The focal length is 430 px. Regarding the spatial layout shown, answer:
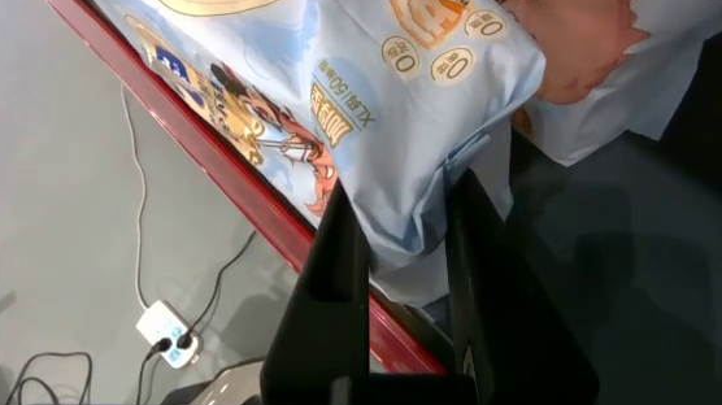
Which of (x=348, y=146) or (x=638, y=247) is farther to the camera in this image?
(x=638, y=247)

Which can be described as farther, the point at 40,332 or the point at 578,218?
the point at 40,332

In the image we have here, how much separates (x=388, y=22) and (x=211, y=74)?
6.5cm

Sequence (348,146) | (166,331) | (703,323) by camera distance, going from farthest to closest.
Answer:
(166,331), (703,323), (348,146)

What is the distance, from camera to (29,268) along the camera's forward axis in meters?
1.314

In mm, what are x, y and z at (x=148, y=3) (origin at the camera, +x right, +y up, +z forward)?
(-65, 61, 129)

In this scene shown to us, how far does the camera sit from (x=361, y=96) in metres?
0.091

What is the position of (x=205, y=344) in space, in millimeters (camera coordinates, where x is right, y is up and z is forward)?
(-413, -378, 1149)

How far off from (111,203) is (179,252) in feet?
0.954

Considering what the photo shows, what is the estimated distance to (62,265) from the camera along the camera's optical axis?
1.293m

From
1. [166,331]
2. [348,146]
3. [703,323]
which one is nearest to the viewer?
[348,146]

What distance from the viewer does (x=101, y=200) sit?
1306 millimetres

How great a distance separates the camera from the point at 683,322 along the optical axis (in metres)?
0.166

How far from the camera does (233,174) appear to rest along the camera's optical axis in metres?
0.232

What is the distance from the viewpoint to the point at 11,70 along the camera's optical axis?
1.438 m

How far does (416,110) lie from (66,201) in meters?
1.544

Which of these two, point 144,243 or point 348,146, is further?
point 144,243

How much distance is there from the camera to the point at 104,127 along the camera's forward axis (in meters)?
1.347

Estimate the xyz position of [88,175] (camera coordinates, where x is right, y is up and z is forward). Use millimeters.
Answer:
(-847, 84, 1328)

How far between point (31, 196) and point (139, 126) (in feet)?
1.357

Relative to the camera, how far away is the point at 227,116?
0.156 metres

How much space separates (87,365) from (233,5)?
4.640 feet
